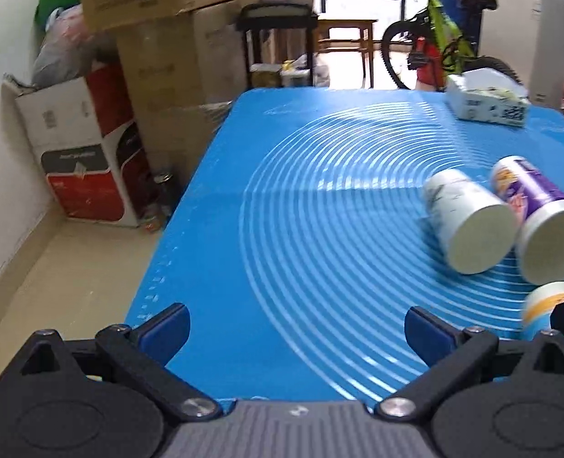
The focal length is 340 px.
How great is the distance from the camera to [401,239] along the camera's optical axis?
0.939ft

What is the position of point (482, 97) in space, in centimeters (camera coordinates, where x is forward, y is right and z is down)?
(43.4, 30.9, -20.6)

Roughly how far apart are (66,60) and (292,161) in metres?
0.814

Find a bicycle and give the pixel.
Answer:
(441, 34)

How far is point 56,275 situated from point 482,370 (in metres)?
1.154

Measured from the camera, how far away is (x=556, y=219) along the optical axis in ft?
0.621

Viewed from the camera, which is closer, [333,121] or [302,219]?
[302,219]

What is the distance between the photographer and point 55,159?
90.8 cm

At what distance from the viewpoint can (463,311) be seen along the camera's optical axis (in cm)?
22.4

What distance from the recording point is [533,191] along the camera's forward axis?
0.225 metres

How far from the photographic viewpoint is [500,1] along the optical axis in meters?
1.153

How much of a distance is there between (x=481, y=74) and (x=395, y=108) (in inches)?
6.12

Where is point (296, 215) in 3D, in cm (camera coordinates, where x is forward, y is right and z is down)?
(32.1, 1.4, -1.3)

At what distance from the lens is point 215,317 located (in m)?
0.242

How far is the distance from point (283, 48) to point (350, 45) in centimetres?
71.7

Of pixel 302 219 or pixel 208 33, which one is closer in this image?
pixel 302 219

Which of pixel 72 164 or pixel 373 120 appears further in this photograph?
pixel 72 164

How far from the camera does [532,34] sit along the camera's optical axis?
957mm
